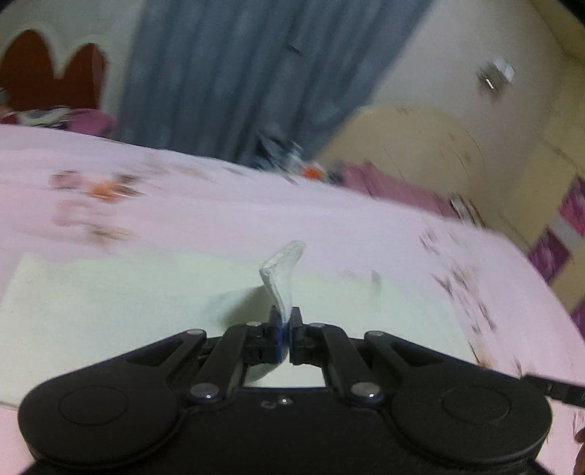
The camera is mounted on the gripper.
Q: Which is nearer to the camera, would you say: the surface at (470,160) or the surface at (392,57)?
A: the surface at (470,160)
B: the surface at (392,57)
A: B: the surface at (392,57)
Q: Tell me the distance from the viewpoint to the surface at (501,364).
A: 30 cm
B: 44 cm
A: A: 30 cm
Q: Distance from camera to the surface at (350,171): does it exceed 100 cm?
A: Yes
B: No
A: A: Yes
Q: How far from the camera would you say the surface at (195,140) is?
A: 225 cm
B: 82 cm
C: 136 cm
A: C: 136 cm
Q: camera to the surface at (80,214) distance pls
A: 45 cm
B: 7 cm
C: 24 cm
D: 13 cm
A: C: 24 cm
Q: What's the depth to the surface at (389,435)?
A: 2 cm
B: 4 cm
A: B: 4 cm
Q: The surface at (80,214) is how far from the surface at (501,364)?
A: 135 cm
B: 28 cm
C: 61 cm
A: C: 61 cm
